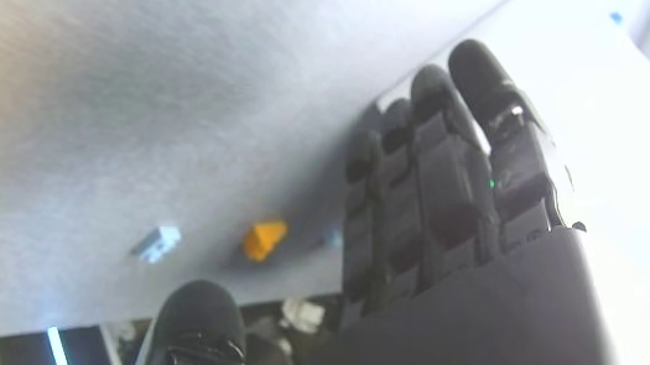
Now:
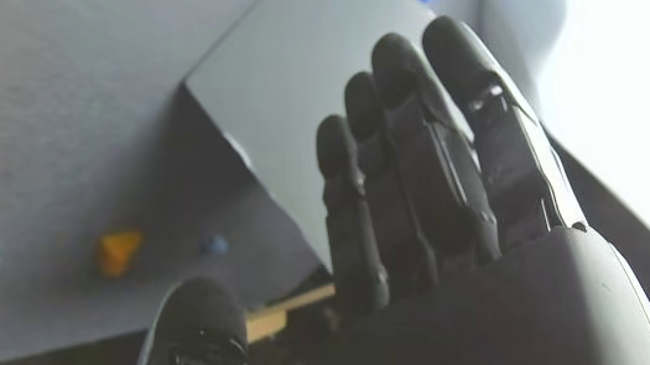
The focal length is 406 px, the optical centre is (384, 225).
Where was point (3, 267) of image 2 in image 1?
[179, 244]
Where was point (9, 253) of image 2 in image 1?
[187, 232]
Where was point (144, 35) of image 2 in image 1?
[364, 59]
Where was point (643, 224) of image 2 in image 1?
out of view
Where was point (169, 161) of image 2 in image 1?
[332, 167]
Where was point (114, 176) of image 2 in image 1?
[288, 176]
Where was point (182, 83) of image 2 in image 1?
[374, 102]
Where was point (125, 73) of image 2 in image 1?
[336, 91]
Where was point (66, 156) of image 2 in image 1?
[262, 157]
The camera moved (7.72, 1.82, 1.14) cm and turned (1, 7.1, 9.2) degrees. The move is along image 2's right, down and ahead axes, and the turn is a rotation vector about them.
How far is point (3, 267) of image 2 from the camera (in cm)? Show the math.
Same point in image 1: (179, 244)
Lens distortion: small
Corrected for the turn = (179, 244) rotated by (-1, -7.1, -9.2) degrees = (118, 292)
Shift in x = 118 − 3 = 115 px
Pixels from centre = 118 − 384 = -266 px
Depth = (focal length × move right − pixels from centre × move ahead) / shift = (406 × 7.72 − (-266) × 1.14) / 115 = (3134.32 − (-303.24)) / 115 = 3437.56 / 115 = 29.9 cm
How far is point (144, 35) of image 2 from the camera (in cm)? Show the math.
Same point in image 1: (364, 59)
Lens distortion: small
Corrected for the turn = (364, 59) rotated by (-1, -7.1, -9.2) degrees = (287, 74)
Shift in x = 287 − 144 = 143 px
Pixels from centre = 287 − 384 = -97 px
Depth = (focal length × move right − pixels from centre × move ahead) / shift = (406 × 7.72 − (-97) × 1.14) / 143 = (3134.32 − (-110.58)) / 143 = 3244.9 / 143 = 22.7 cm
